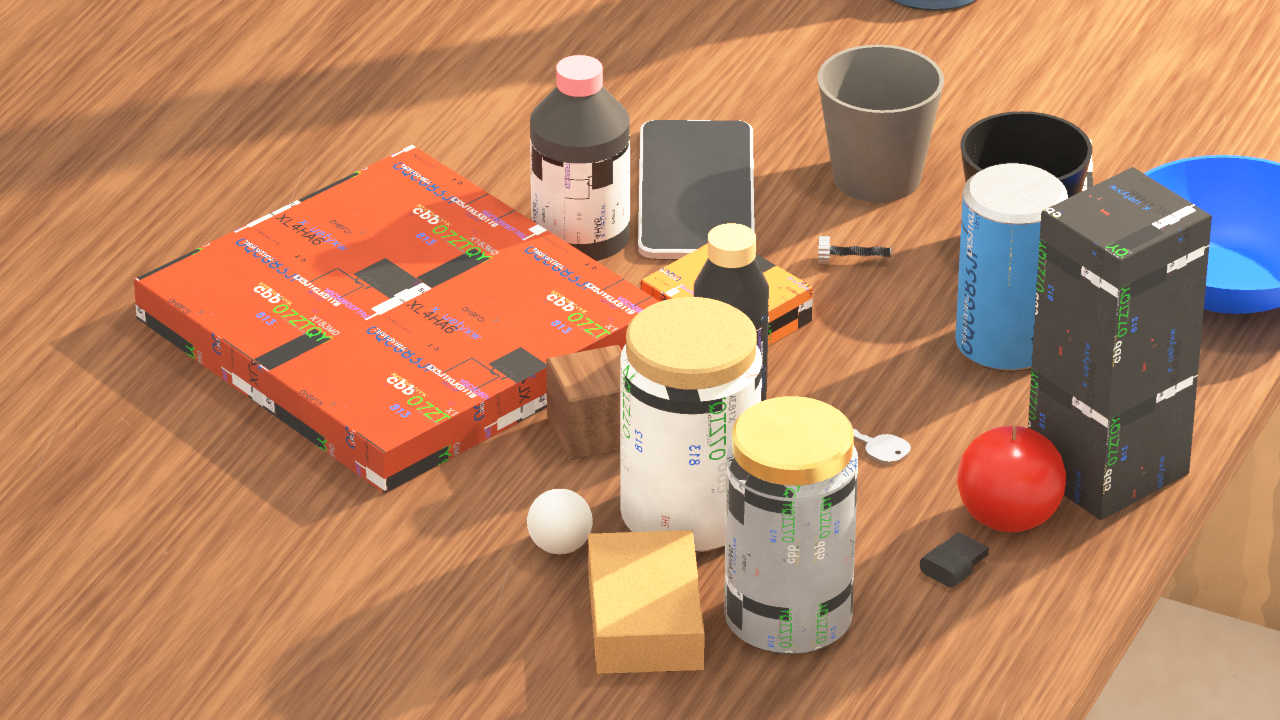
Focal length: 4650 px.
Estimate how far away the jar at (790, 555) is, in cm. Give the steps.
Real size: about 15.4 cm
Opposite edges: (789, 653), (793, 396)
Size in the image = sqrt((793 - 789)^2 + (653 - 396)^2) = 257 px
Depth = focal length * real size / size in the image = 4650 * 15.4 / 257 = 278.6 cm
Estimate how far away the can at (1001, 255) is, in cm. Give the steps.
Real size: about 13.2 cm
Opposite edges: (979, 364), (1021, 164)
Size in the image = sqrt((1021 - 979)^2 + (364 - 164)^2) = 204 px
Depth = focal length * real size / size in the image = 4650 * 13.2 / 204 = 300.9 cm
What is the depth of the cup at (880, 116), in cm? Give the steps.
Real size: about 10.8 cm
Opposite edges: (880, 45), (880, 201)
Size in the image = 201 - 45 = 156 px
Depth = focal length * real size / size in the image = 4650 * 10.8 / 156 = 321.9 cm
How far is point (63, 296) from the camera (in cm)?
305.4
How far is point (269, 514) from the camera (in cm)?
286.5
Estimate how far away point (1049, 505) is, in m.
2.826
